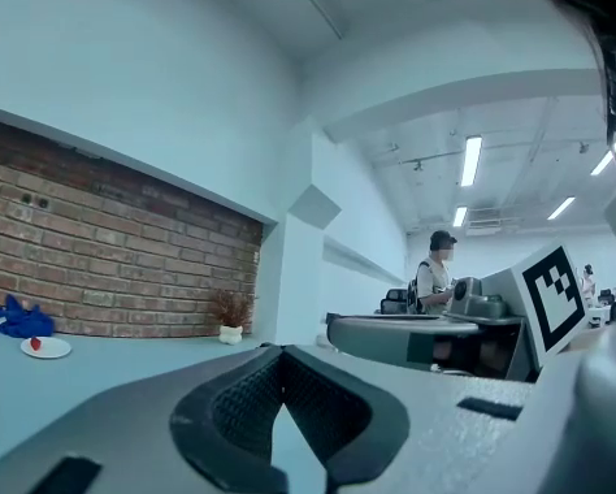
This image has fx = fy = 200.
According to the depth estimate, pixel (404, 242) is 4.98 m from the camera.
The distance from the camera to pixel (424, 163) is 2.95 m.
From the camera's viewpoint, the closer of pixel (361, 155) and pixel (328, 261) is pixel (328, 261).
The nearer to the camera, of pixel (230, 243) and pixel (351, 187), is pixel (230, 243).
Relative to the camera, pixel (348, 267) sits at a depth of 2.35 m.
